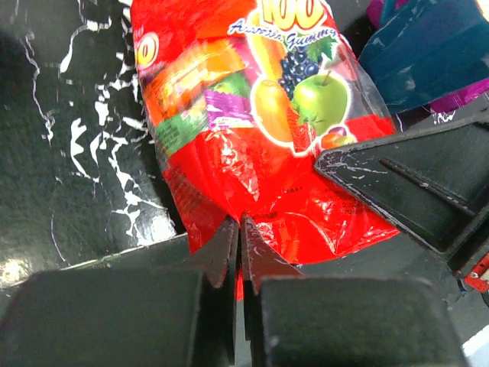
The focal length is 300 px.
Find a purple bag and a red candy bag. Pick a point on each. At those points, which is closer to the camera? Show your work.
Purple bag: at (454, 101), depth ≈ 27.2 cm
Red candy bag: at (255, 86), depth ≈ 15.2 cm
Comparison: 15.2 < 27.2
Closer: red candy bag
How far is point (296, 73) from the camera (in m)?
0.17
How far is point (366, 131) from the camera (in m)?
0.16
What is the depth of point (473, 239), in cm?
12.4
